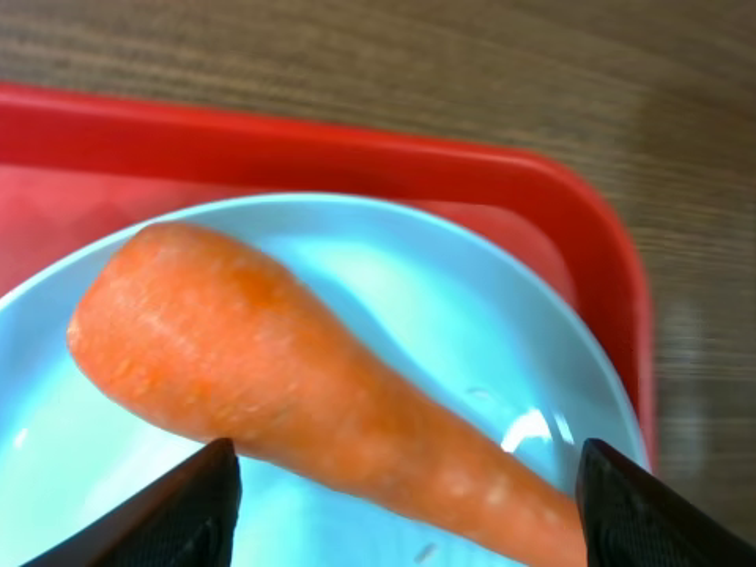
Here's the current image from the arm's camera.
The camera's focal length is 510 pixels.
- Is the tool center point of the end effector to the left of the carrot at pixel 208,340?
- No
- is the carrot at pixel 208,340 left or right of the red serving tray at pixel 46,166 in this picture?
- Right
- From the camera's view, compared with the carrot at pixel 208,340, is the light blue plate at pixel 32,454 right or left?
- Left
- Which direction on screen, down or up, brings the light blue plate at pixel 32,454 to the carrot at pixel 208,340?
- Up
